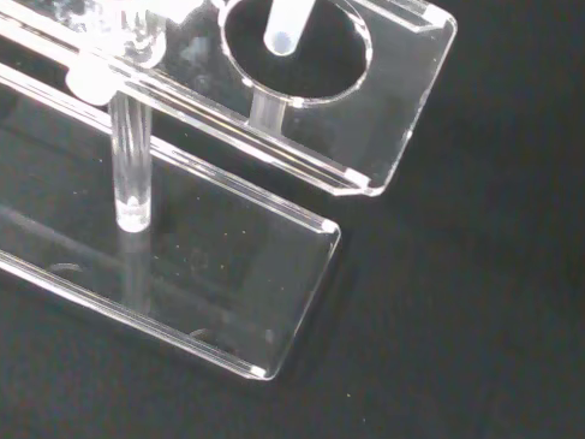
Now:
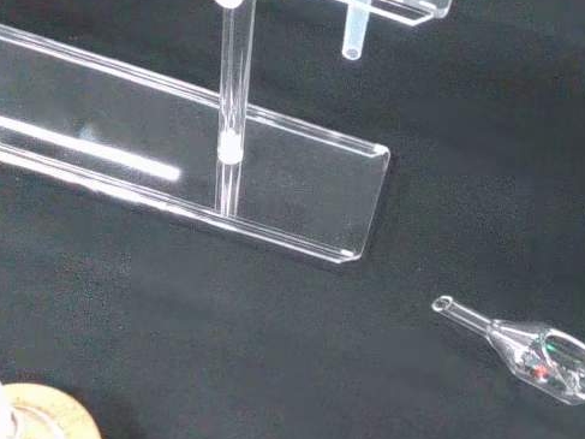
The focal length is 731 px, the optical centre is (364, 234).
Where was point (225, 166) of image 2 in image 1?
[126, 234]
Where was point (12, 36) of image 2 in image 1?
out of view
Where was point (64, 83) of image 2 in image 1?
out of view
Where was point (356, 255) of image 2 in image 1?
[269, 375]
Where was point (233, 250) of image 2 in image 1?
[114, 353]
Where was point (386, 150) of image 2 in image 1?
[336, 228]
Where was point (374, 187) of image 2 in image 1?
[313, 277]
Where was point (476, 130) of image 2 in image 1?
[457, 208]
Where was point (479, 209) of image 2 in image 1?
[441, 320]
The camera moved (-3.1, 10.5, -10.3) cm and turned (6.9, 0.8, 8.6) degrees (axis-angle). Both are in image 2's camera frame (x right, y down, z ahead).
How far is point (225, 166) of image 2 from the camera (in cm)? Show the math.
In image 1: (126, 234)
Lens distortion: small
With the camera's turn undone = (126, 234) rotated by (-6.9, -0.8, -8.6) degrees = (122, 359)
Parallax in y = 359 − 166 = 193 px
Pixels from centre = 359 − 234 = 125 px
Depth = (focal length × move down − pixels from centre × move ahead) ÷ parallax = (731 × 10.5 − 125 × (-10.3)) ÷ 193 = (7675.5 − (-1287.5)) ÷ 193 = 8963 ÷ 193 = 46.4 cm
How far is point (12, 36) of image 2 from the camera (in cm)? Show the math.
In image 1: out of view, so can't triangulate
Estimated depth ≈ 49.4 cm
